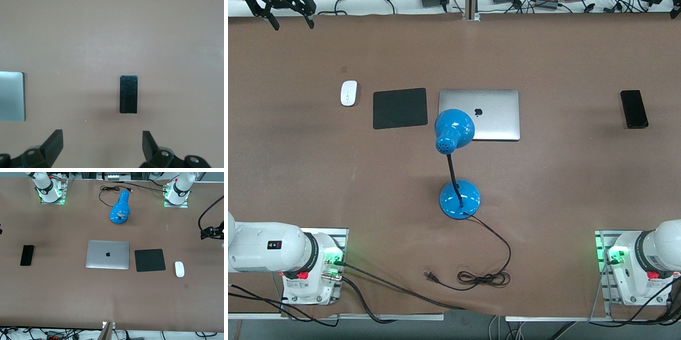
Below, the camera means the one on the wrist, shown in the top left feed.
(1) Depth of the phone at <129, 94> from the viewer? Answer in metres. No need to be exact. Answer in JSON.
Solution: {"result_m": 0.55}
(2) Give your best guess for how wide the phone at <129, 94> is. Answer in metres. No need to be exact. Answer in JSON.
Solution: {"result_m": 0.07}
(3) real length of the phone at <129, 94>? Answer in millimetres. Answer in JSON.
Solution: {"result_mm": 154}
